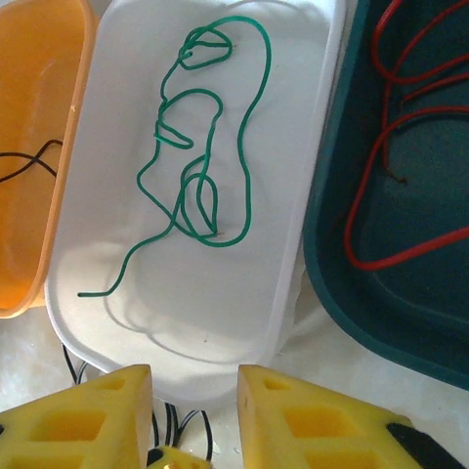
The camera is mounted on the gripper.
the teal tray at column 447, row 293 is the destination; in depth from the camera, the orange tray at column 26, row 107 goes closer
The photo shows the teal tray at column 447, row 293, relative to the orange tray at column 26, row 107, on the right.
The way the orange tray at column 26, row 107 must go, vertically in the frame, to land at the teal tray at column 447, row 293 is down.
